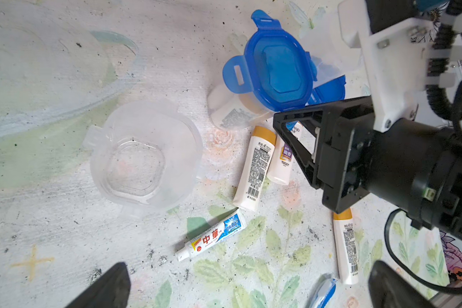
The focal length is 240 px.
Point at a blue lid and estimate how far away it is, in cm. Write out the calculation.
Position in the image: (273, 71)
Endpoints: (244, 49), (312, 86)
Size in the image = sqrt((312 - 244)^2 + (86 - 49)^2) = 77 px
Actual size: about 8.4 cm
Distance from the camera = focal length * actual size / size in the image = 240 * 8.4 / 77 = 26.2 cm
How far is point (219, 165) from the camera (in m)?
0.358
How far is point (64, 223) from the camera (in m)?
0.259
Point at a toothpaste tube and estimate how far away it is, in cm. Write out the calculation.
Position in the image: (232, 225)
Endpoints: (178, 260), (242, 217)
Size in the image = sqrt((242 - 178)^2 + (260 - 217)^2) = 77 px
Actual size: about 9.9 cm
Distance from the camera = focal length * actual size / size in the image = 240 * 9.9 / 77 = 30.9 cm
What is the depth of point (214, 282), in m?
0.326
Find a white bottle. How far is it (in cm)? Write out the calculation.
Position in the image: (261, 148)
Endpoints: (244, 208), (266, 128)
Size in the image = sqrt((266 - 244)^2 + (208 - 128)^2) = 83 px
Actual size: about 11.9 cm
Distance from the camera = focal length * actual size / size in the image = 240 * 11.9 / 83 = 34.4 cm
